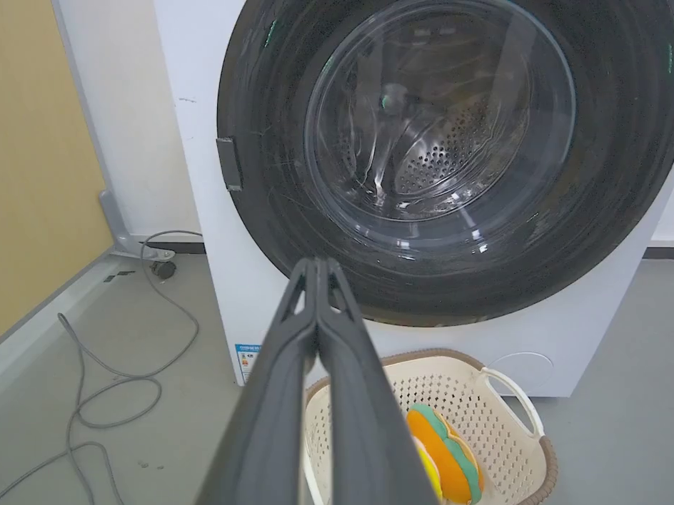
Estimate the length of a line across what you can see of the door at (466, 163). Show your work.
Physical span ≈ 49.3 cm
Edges: (221, 163), (672, 163)
Span in pixels = 672 − 221 = 451 px
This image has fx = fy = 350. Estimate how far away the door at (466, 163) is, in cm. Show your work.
Distance from the camera = focal length × physical span ÷ span in pixels = 350 × 49.3 ÷ 451 = 38.3 cm
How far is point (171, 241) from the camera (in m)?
1.156
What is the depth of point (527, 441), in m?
0.447
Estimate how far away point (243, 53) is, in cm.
35.3
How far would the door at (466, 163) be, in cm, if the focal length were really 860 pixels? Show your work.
Distance from the camera = focal length × physical span ÷ span in pixels = 860 × 49.3 ÷ 451 = 94.0 cm
